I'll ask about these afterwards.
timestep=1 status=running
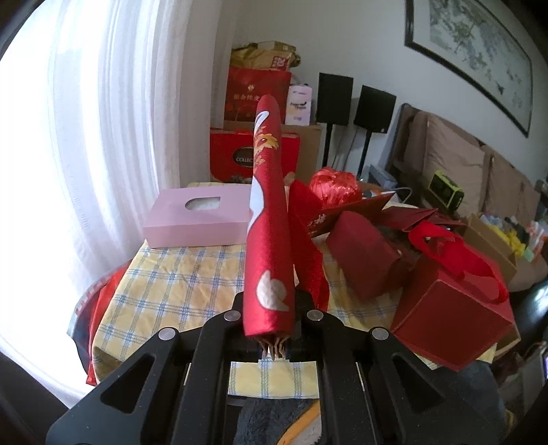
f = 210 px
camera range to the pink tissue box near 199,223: 10.8 inches
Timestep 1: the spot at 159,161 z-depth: 15.5 inches
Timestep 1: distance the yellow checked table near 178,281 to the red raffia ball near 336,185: 10.5 inches
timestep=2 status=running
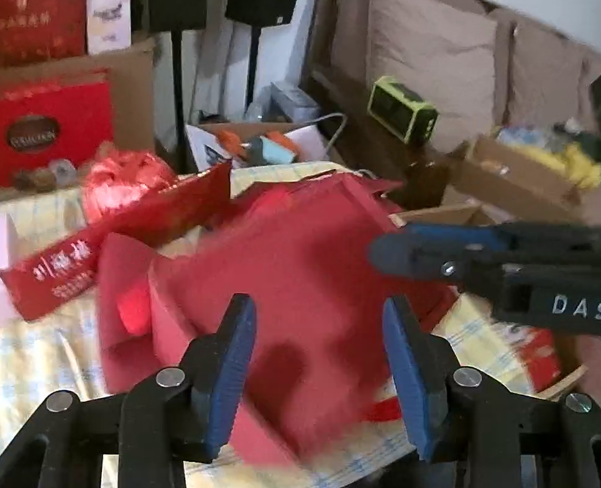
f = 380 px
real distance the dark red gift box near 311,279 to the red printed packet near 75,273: 9.0 inches
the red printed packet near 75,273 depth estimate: 11.4 inches
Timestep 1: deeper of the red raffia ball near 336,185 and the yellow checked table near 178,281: The red raffia ball
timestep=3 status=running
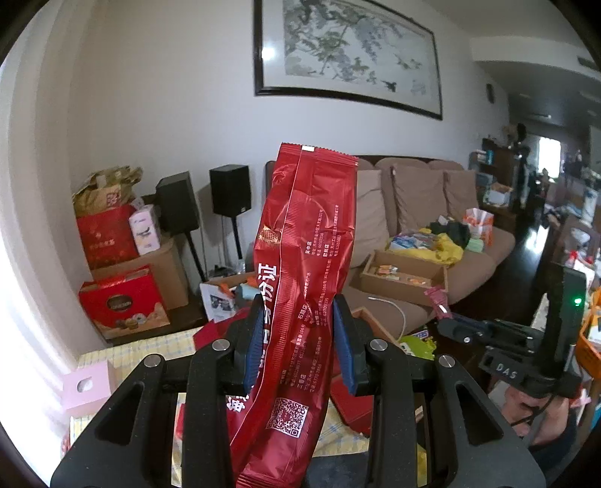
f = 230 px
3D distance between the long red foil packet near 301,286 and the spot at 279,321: 0.8 inches
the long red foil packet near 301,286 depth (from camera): 4.6 inches
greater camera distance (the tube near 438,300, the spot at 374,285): The spot at 374,285
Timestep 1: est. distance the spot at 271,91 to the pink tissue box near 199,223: 24.2 inches
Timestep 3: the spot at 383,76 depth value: 50.1 inches
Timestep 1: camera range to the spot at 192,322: 7.5 inches
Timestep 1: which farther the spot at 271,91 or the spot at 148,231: The spot at 271,91
